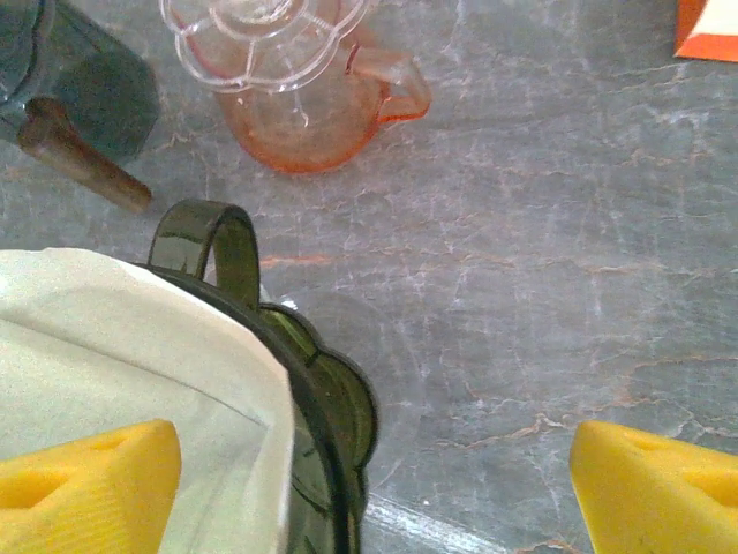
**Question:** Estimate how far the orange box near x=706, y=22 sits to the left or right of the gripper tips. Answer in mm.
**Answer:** Right by 176 millimetres.

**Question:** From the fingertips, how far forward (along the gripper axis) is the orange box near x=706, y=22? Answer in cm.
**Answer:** 20.3 centimetres.

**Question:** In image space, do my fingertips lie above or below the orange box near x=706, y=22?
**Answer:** Below.

